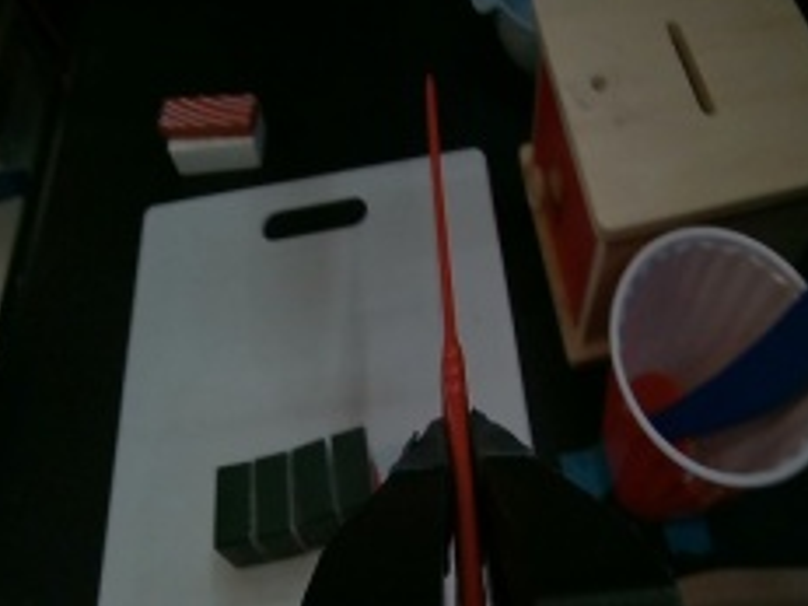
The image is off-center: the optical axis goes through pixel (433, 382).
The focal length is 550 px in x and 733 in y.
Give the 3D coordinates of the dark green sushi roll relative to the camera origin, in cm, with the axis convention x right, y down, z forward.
-7.5, 5.1, 32.3
